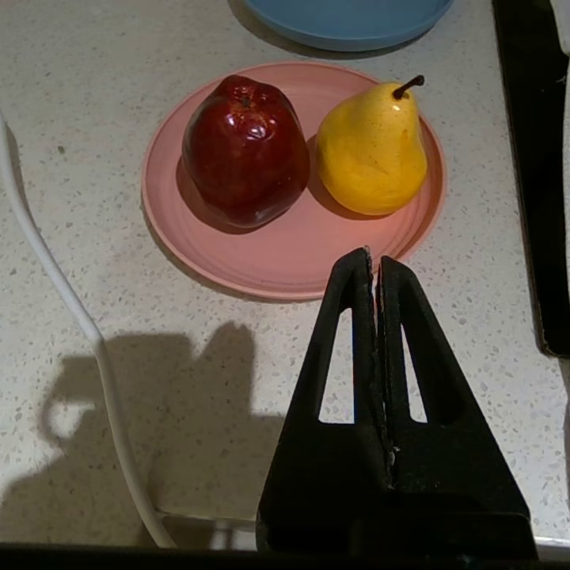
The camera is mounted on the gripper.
If I put my fingers on the right side of the pear, from the camera's view, are they between the pear and the apple?
A. yes
B. no
Answer: B.
If a push sent the pear sliding toward the apple, which direction would it head from the camera's viewpoint, right or left?
A. right
B. left
Answer: B.
